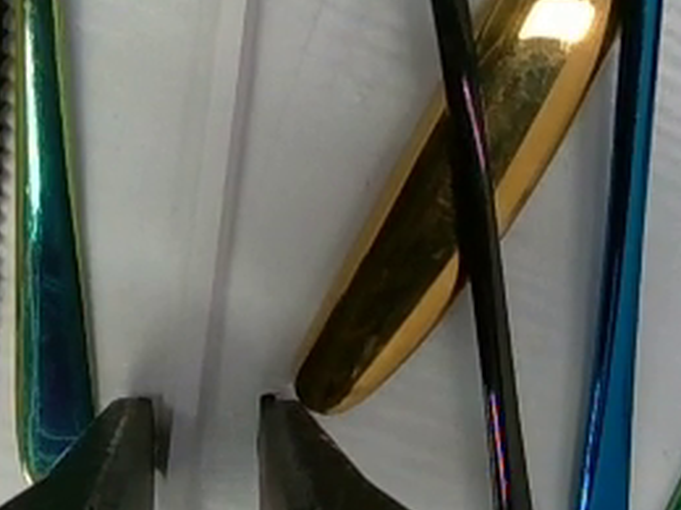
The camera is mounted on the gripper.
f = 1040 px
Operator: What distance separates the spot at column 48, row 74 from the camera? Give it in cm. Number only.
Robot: 12.5
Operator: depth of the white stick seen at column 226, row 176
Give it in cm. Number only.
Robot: 13.5
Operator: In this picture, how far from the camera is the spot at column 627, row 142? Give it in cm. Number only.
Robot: 13.9
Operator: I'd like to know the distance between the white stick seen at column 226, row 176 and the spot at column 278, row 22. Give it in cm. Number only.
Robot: 2.1
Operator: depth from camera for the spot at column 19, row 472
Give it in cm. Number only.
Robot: 14.7
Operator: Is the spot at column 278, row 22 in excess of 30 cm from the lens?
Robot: No.
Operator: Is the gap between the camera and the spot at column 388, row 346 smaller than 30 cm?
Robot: Yes.
